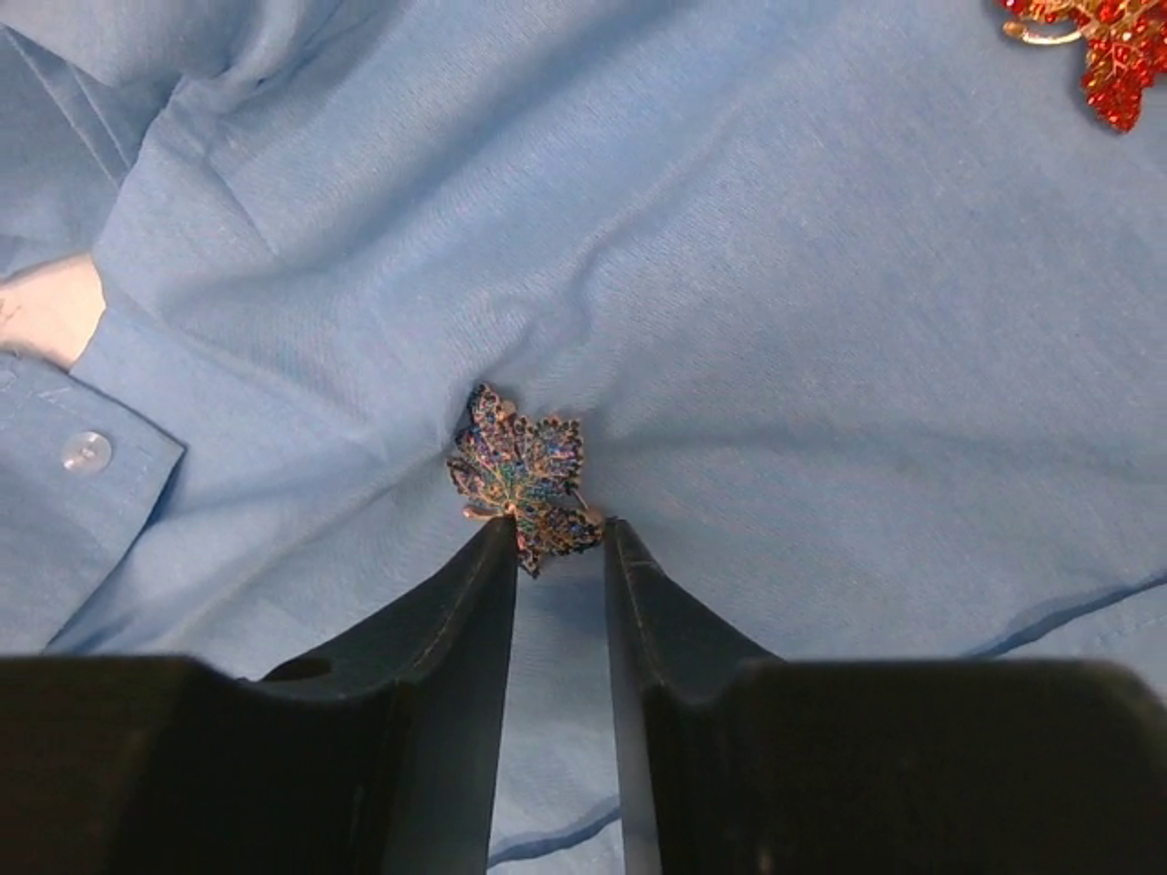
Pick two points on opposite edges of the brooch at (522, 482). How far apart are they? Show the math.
Real size ~ 3.6 cm
Opposite edges: (502, 400), (542, 563)
Size in the image = sqrt((542 - 502)**2 + (563 - 400)**2) = 168 px
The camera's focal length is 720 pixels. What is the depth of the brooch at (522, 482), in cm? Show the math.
Distance from the camera = focal length * real size / size in the image = 720 * 3.6 / 168 = 15.4 cm
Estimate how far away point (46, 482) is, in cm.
17.4
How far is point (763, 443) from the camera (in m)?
0.138
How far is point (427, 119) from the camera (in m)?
0.127
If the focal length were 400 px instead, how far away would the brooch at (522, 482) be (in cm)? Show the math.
Distance from the camera = focal length * real size / size in the image = 400 * 3.6 / 168 = 8.6 cm
